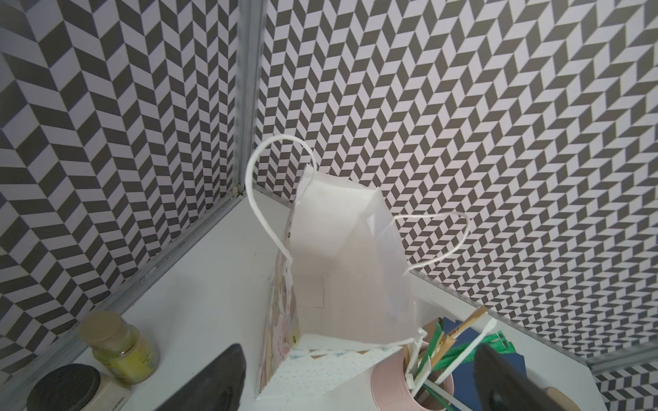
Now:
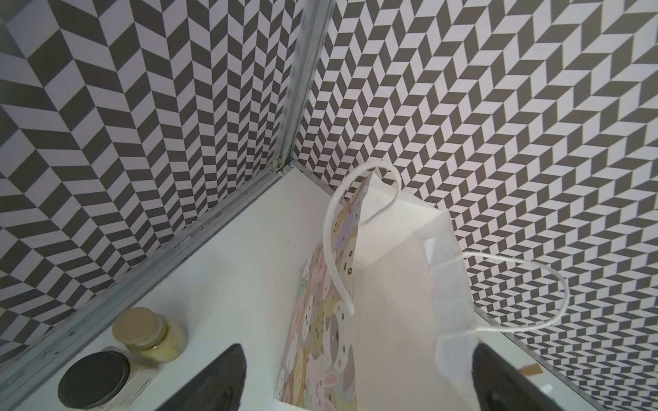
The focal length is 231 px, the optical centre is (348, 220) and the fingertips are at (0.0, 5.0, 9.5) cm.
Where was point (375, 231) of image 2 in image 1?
[327, 221]
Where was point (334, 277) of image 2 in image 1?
[278, 244]
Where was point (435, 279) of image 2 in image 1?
[378, 246]
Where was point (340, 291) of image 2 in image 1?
[283, 252]
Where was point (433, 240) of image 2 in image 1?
[373, 216]
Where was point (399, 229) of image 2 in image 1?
[347, 215]
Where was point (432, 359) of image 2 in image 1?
[383, 307]
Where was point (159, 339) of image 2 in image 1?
[128, 345]
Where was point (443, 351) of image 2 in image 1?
[389, 299]
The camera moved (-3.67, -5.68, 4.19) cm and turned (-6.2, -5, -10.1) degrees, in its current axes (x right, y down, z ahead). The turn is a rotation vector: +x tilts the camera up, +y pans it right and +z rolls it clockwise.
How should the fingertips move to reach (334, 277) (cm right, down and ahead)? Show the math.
Match in image 1: (278, 244)
Lens distortion: small
Corrected for the turn = (278, 244) rotated by (6.2, 5, 10.1) degrees = (299, 208)
Disparity in y = 208 - 277 = -69 px
Pixels from centre = 208 - 220 = -12 px
Depth = (focal length × move down - pixels from centre × move ahead) / disparity = (231 × (-5.68) - (-12) × 4.19) / (-69) = (-1312.08 - (-50.28)) / (-69) = -1261.8 / (-69) = 18.3 cm
Right of the camera ≈ -1.1 cm
Down from the camera ≈ 4.2 cm
From the fingertips = (right, down, depth) - fingertips = (-1.1, 4.2, 18.3) - (0.0, 5.0, 9.5) = (-1.1, -0.8, 8.8) cm
Between the fingers? no
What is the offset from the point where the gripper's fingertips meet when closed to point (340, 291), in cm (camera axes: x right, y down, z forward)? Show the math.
Match in image 1: (283, 252)
Lens distortion: small
Corrected for the turn = (283, 252) rotated by (6.2, 5, 10.1) degrees = (302, 217)
Disparity in y = 217 - 291 = -74 px
Pixels from centre = 217 - 220 = -3 px
Depth = (focal length × move down - pixels from centre × move ahead) / disparity = (231 × (-5.68) - (-3) × 4.19) / (-74) = (-1312.08 - (-12.57)) / (-74) = -1299.51 / (-74) = 17.6 cm
Right of the camera ≈ -0.7 cm
Down from the camera ≈ 5.0 cm
From the fingertips = (right, down, depth) - fingertips = (-0.7, 5.0, 17.6) - (0.0, 5.0, 9.5) = (-0.7, 0.0, 8.1) cm
Between the fingers? no
